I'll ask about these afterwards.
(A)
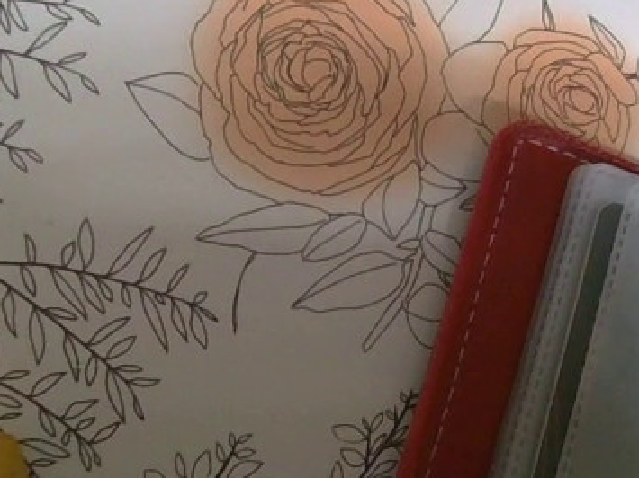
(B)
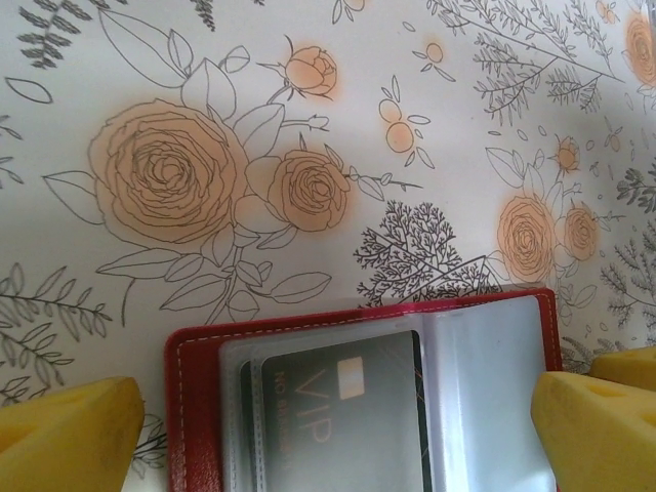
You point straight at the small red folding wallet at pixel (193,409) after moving 3.6 centimetres to the left and 0.8 centimetres down.
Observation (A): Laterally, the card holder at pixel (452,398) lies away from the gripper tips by 1.2 centimetres to the right.
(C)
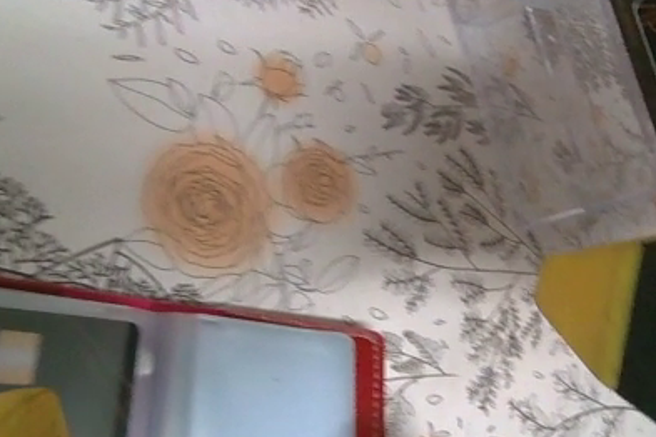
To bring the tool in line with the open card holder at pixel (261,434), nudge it left.
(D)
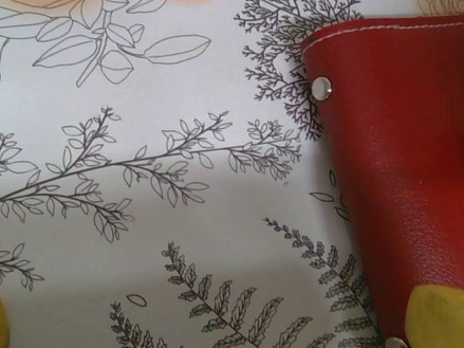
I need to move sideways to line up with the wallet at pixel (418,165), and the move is 5.7 centimetres to the right.
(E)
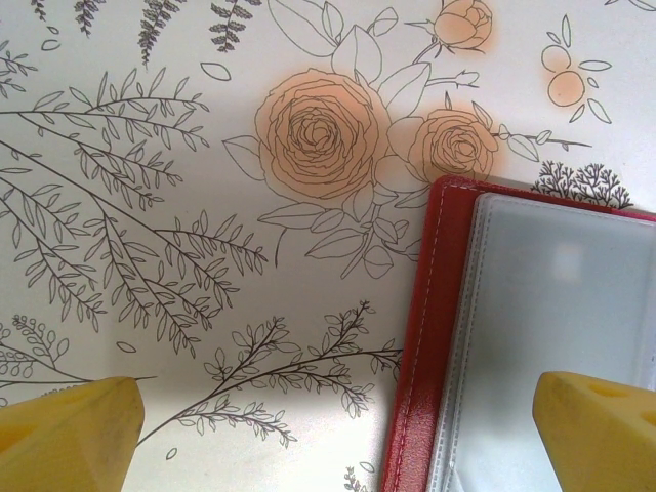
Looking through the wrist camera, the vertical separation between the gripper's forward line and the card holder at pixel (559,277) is 1.0 centimetres up.
